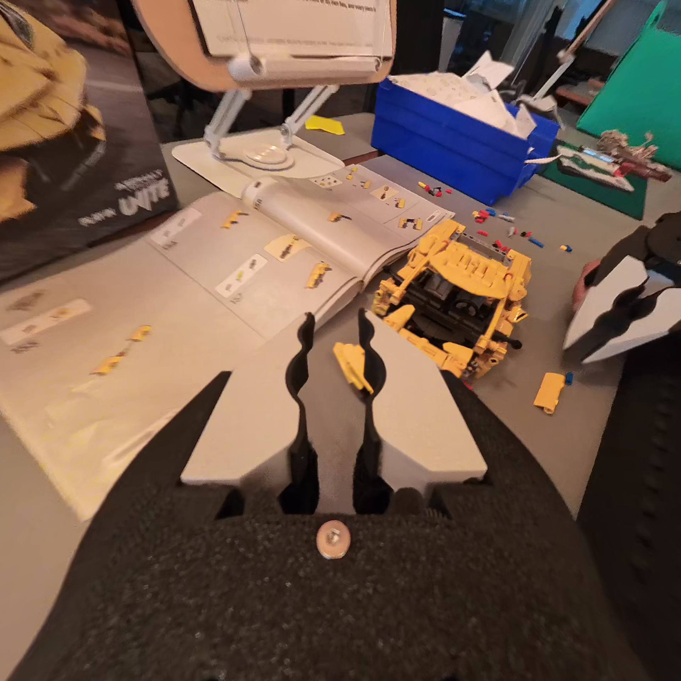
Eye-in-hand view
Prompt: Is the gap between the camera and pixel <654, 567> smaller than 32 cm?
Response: Yes

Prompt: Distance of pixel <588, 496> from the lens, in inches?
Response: Roughly 8 in.

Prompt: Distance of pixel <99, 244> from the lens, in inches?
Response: I'd estimate 11 in.

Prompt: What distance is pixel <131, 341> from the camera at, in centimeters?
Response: It's 22 cm away.

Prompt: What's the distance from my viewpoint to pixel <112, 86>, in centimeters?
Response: Looks like 23 cm.

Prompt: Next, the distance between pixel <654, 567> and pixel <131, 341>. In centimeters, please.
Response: About 38 cm, straight-line.

